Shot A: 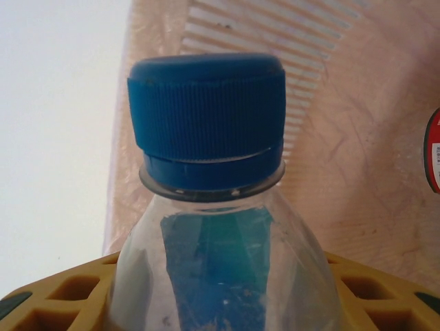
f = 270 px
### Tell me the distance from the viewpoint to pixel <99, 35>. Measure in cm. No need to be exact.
Somewhere near 21 cm.

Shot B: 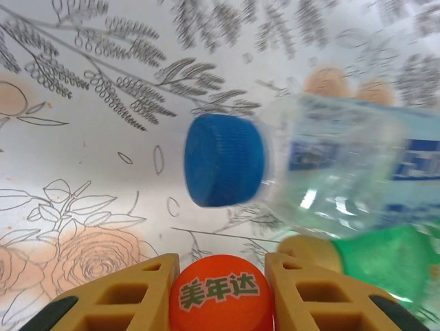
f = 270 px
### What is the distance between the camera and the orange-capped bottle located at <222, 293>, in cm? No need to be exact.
It's roughly 7 cm from the lens.

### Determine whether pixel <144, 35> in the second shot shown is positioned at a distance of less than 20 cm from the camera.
Yep.

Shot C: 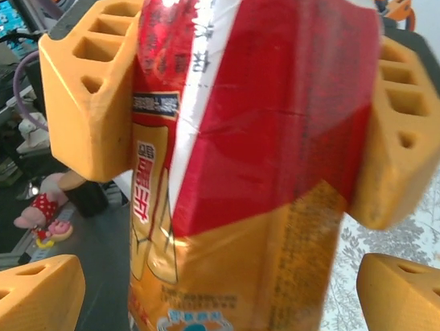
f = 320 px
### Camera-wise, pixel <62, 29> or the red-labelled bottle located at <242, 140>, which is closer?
It looks like the red-labelled bottle located at <242, 140> is nearer.

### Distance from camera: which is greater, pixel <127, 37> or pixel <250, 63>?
I think pixel <127, 37>.

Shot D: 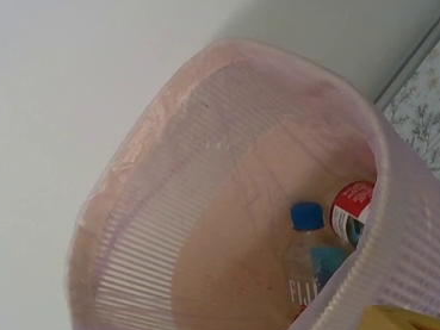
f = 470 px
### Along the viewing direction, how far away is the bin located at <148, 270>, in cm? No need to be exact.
About 42 cm.

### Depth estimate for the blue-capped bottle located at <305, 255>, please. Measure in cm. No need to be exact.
About 46 cm from the camera.

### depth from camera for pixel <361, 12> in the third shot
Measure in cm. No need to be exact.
That's 7 cm.

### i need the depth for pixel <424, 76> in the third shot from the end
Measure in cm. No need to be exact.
17 cm.

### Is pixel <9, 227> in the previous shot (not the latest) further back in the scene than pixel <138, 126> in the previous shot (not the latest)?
Yep.

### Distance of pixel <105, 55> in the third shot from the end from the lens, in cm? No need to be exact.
It's 9 cm away.

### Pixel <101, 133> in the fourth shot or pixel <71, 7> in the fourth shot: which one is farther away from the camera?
Farther: pixel <101, 133> in the fourth shot

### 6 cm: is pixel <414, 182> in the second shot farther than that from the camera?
Yep.

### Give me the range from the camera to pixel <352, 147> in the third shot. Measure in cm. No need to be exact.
The depth is 7 cm.

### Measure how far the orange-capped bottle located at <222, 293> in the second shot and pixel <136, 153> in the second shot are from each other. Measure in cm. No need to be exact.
It's about 7 cm.

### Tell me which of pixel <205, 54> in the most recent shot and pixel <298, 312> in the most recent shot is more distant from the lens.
I think pixel <298, 312> in the most recent shot.

